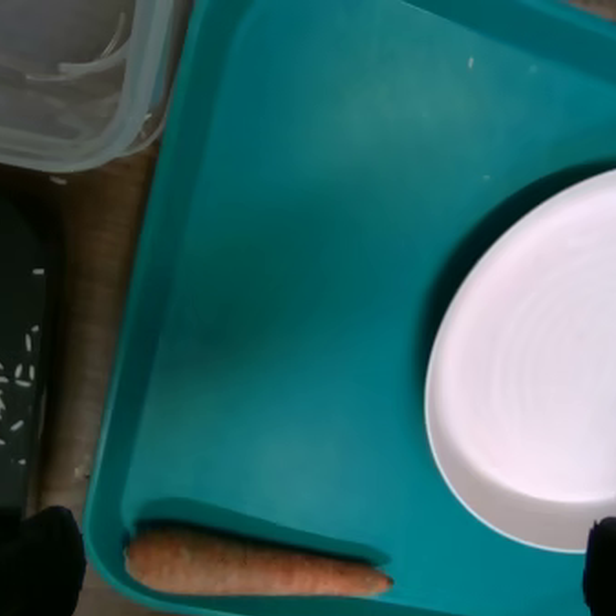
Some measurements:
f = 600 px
the teal tray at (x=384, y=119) along-axis offset from the gripper tips: 17.2 centimeters
gripper-frame in-plane fingertip move to the teal tray: 1.9 centimeters to the right / 4.4 centimeters up
